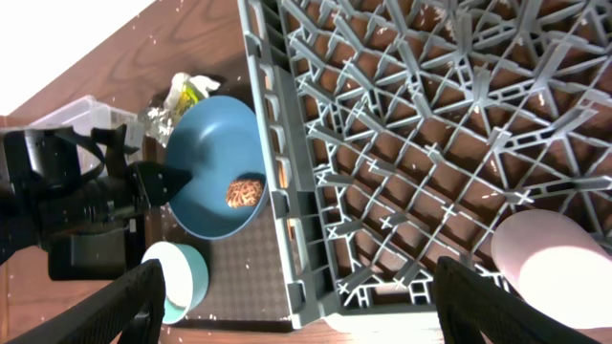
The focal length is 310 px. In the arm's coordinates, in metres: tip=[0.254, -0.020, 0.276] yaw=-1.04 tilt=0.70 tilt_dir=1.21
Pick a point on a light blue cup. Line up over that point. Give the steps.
Light blue cup: pixel (179, 257)
Where the gripper would land: (423, 225)
Offset right in the image ≈ -0.346 m
Offset up in the image ≈ -0.062 m
Image right, in the arm's axes = (cos(yaw), sin(yaw)) = (cos(-1.04), sin(-1.04)) = (0.506, -0.862)
Image up, in the arm's axes = (-sin(yaw), cos(yaw)) = (0.862, 0.506)
Move = offset right × image right + offset up × image up = -0.346 × (0.506, -0.862) + (-0.062) × (0.862, 0.506) = (-0.229, 0.267) m
New position = tip + move = (0.254, -0.020) + (-0.229, 0.267) = (0.025, 0.247) m
Distance to move = √((-0.229)² + 0.267²) = 0.352 m
Lined up before moving (within 0.02 m)? 0.352 ≥ 0.02, so no
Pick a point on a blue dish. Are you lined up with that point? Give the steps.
Blue dish: pixel (213, 143)
Where the gripper would land: (423, 225)
Offset right in the image ≈ -0.314 m
Offset up in the image ≈ 0.116 m
Image right, in the arm's axes = (cos(yaw), sin(yaw)) = (cos(-1.04), sin(-1.04)) = (0.506, -0.862)
Image up, in the arm's axes = (-sin(yaw), cos(yaw)) = (0.862, 0.506)
Move = offset right × image right + offset up × image up = -0.314 × (0.506, -0.862) + 0.116 × (0.862, 0.506) = (-0.059, 0.329) m
New position = tip + move = (0.254, -0.020) + (-0.059, 0.329) = (0.195, 0.309) m
Distance to move = √((-0.059)² + 0.329²) = 0.334 m
Lined up (within 0.02 m)? 0.334 ≥ 0.02, so no
